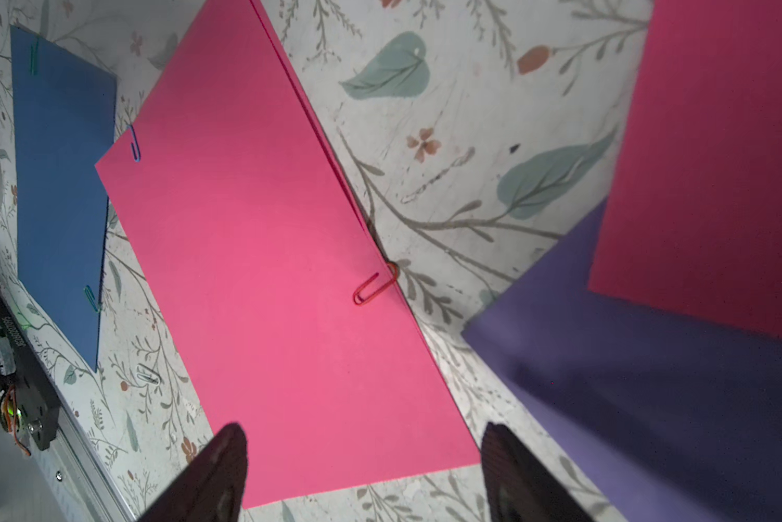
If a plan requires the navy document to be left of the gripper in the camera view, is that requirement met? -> yes
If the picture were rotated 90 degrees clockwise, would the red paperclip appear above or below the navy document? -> below
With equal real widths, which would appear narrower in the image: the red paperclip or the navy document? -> the navy document
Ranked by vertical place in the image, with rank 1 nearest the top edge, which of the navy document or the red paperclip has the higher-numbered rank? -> the red paperclip
